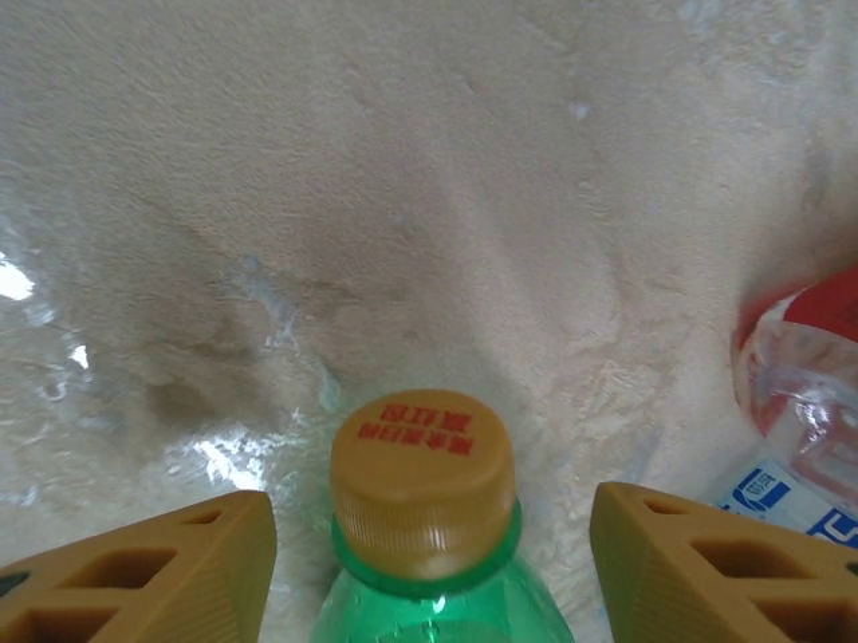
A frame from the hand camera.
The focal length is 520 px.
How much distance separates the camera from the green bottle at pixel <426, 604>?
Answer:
3.2 inches
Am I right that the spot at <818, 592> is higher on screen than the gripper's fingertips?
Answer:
no
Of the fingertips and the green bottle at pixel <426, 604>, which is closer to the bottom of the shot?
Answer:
the green bottle at pixel <426, 604>
